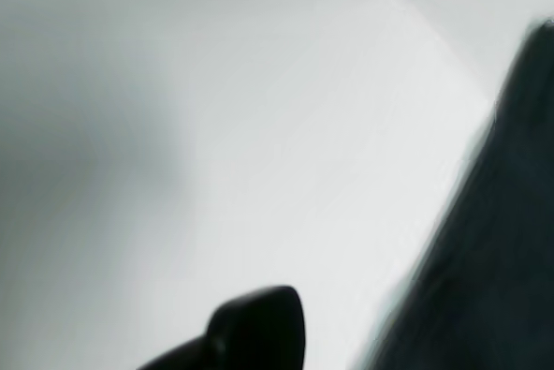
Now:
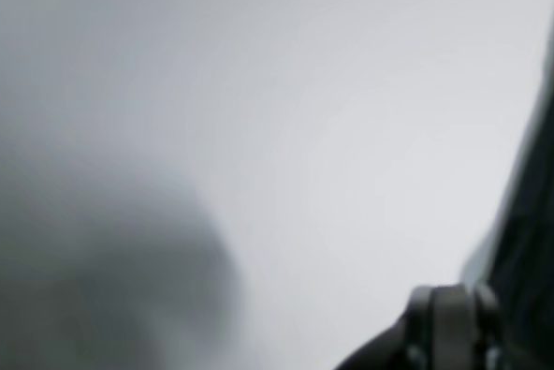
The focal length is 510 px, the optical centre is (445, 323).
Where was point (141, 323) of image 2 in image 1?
out of view
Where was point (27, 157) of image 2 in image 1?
out of view
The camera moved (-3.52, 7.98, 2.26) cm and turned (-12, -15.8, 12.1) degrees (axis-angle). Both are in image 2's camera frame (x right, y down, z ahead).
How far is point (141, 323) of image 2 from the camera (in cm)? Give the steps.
In image 1: out of view, so can't triangulate
Depth ≈ 21.0 cm
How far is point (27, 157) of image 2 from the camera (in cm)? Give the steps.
In image 1: out of view, so can't triangulate
Depth ≈ 21.8 cm
